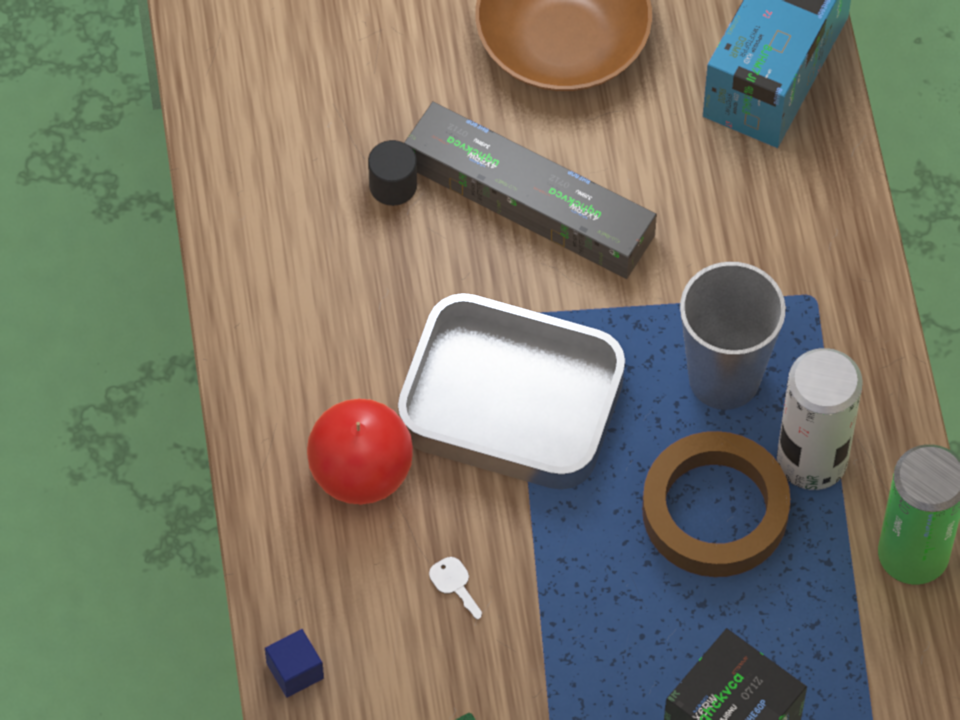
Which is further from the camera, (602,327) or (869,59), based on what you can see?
(869,59)

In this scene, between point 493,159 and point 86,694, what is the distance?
758mm

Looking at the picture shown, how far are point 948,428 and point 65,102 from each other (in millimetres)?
905

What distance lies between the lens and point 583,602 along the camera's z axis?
9.463 ft

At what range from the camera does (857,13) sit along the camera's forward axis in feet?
12.604

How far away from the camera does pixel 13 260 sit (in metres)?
3.714

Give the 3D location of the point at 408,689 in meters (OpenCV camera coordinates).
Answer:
(-0.052, 0.239, 2.854)

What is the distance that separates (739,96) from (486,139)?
0.198 meters

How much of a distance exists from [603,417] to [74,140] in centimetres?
101.0

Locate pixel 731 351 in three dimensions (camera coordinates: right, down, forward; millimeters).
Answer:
(183, -6, 2854)

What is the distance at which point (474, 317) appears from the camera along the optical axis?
2.991 meters

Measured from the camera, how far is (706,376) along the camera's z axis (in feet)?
9.540

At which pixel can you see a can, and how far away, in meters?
(819, 418), 2.818 meters

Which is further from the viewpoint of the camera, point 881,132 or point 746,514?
point 881,132

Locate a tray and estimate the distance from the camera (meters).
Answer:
(512, 391), 2.962 meters

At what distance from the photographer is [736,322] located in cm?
294.7

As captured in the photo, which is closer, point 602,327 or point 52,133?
point 602,327

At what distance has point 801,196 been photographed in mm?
3046

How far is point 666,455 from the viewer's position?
2913 millimetres
